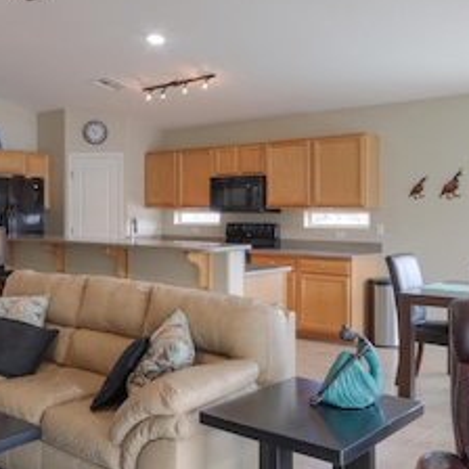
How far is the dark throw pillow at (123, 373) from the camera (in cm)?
295.3
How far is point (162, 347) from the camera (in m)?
2.92
